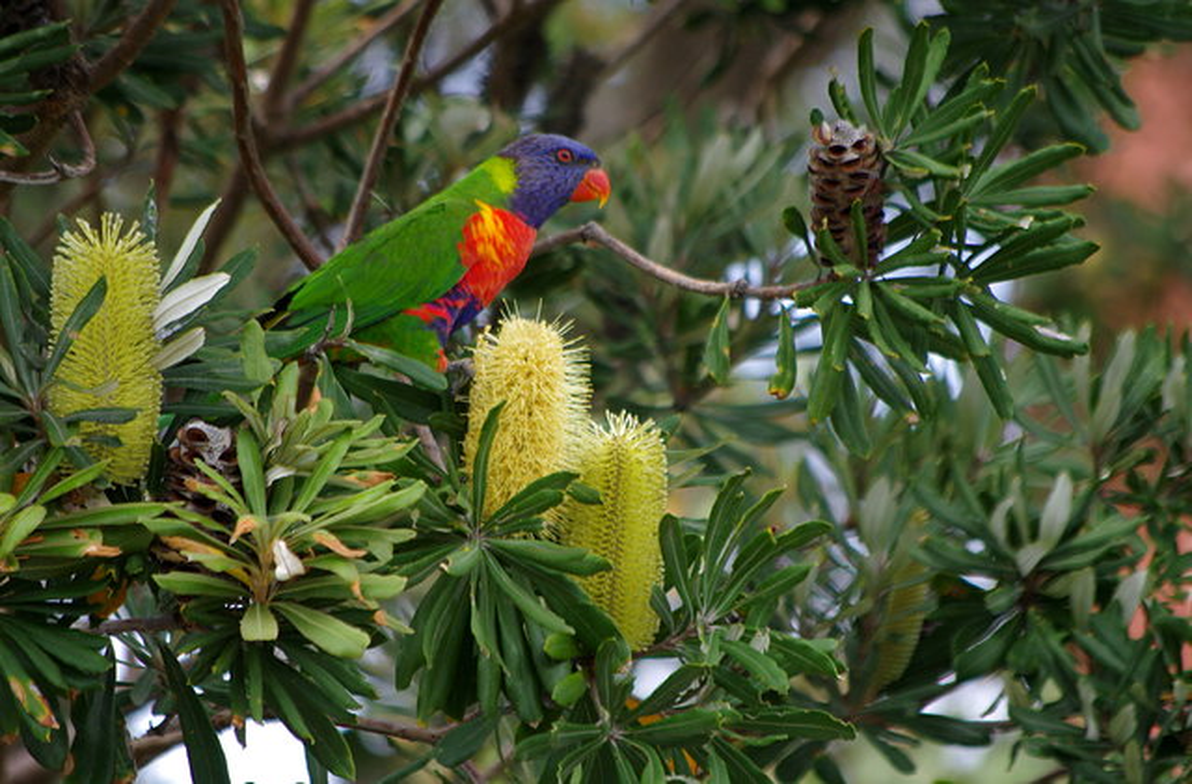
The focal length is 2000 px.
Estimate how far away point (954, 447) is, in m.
1.23
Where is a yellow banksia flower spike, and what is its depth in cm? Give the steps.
Pixel: (108, 339)
Endpoints: (105, 213), (120, 481)
Size in the image = sqrt((120 - 105)^2 + (481 - 213)^2) = 268 px
True size: about 11.3 cm
Distance = focal length * true size / size in the image = 2000 * 11.3 / 268 = 84.3 cm
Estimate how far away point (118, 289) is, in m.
0.84
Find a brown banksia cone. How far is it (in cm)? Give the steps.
Pixel: (846, 185)
Endpoints: (839, 120), (859, 265)
Size in the image = sqrt((859 - 839)^2 + (265 - 120)^2) = 146 px
True size: about 7.0 cm
Distance = focal length * true size / size in the image = 2000 * 7.0 / 146 = 95.9 cm
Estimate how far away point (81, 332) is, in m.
0.83
